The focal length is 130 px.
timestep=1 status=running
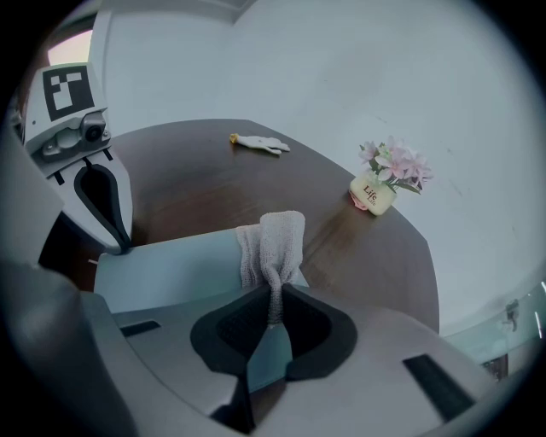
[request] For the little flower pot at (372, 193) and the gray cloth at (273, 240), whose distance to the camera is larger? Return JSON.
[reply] {"estimate": "little flower pot"}
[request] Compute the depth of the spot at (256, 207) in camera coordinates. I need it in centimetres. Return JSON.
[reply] {"estimate_cm": 20.5}
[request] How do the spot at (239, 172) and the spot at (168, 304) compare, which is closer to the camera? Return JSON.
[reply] {"estimate": "spot at (168, 304)"}
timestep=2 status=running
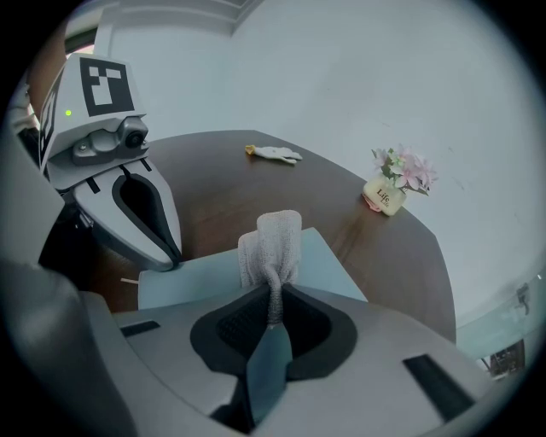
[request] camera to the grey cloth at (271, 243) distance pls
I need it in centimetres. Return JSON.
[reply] {"estimate_cm": 12.2}
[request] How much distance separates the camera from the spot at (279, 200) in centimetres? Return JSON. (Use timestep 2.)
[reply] {"estimate_cm": 24.8}
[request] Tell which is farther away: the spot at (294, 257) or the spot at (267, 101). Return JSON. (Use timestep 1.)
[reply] {"estimate": "spot at (267, 101)"}
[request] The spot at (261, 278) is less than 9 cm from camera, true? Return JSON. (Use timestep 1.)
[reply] {"estimate": false}
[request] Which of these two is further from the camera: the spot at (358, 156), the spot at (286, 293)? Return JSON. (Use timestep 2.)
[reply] {"estimate": "spot at (358, 156)"}
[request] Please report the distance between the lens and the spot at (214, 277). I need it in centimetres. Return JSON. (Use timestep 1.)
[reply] {"estimate_cm": 10.9}
